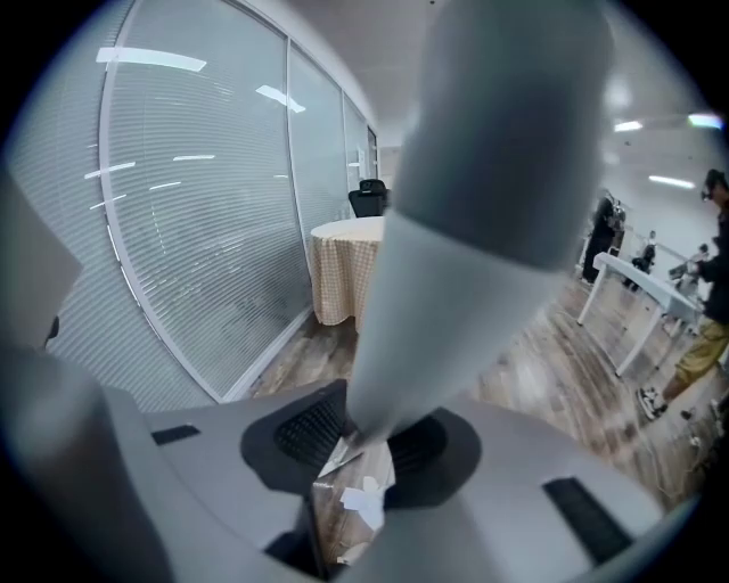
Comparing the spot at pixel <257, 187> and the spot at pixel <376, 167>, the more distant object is the spot at pixel <376, 167>.
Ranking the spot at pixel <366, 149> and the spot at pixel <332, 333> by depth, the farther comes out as the spot at pixel <366, 149>.
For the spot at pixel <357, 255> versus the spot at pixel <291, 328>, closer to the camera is the spot at pixel <357, 255>.
